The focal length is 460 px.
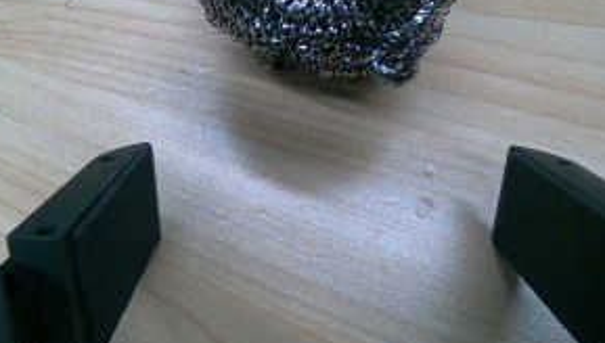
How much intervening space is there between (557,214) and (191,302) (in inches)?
2.83

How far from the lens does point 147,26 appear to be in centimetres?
12.9

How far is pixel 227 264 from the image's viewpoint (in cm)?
10.1

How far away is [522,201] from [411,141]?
0.120ft

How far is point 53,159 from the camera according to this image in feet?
0.360

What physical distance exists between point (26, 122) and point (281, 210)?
70 millimetres

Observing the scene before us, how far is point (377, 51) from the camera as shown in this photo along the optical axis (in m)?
0.089

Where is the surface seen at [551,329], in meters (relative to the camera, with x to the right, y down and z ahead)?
(0.052, 0.033, 0.097)

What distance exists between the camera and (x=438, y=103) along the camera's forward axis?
120mm

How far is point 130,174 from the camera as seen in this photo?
7.8 cm

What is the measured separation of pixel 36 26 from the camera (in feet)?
0.420

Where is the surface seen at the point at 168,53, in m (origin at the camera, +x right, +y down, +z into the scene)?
(-0.037, -0.033, 0.125)

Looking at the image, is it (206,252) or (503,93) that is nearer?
(206,252)

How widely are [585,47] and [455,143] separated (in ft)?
0.176

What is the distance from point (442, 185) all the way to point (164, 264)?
0.220ft

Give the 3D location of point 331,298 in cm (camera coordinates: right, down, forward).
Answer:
(0.6, 2.7, 9.8)

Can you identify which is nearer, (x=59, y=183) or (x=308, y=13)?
(x=308, y=13)

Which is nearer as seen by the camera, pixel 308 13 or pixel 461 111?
pixel 308 13

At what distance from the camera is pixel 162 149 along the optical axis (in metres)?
0.112

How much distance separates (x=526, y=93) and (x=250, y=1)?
8.0cm

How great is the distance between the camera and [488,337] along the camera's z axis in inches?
3.77
